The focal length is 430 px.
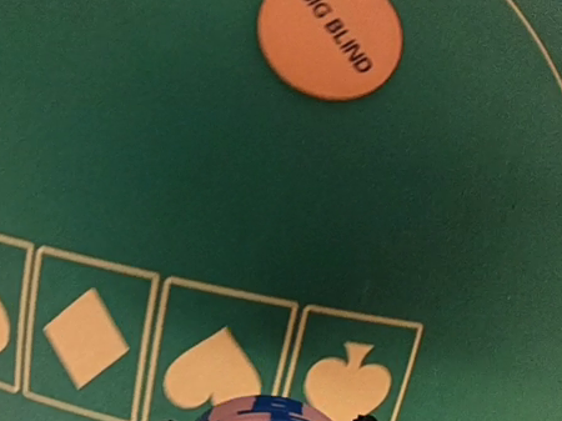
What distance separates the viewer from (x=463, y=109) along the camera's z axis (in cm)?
14.3

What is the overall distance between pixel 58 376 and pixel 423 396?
131 mm

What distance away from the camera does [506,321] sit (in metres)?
0.145

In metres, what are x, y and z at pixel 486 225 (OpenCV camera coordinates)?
(0.074, 0.005, 0.144)

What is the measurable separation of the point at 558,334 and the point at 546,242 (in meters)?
0.040

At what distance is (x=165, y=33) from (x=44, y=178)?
6.3cm

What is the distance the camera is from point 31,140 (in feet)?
0.417

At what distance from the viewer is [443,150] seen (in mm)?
142

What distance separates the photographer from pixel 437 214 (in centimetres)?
14.2

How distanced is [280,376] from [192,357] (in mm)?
30

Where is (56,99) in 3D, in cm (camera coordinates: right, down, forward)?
(-7.5, -3.8, 12.8)

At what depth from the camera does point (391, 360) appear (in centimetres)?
14.0

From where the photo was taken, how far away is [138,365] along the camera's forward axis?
0.428 feet

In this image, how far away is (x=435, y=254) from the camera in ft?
0.464

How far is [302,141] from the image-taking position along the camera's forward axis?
0.449ft

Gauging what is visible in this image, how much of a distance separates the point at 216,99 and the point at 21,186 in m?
0.072

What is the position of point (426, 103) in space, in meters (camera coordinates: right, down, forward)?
(0.051, -0.037, 0.142)

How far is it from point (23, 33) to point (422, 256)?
0.532 ft
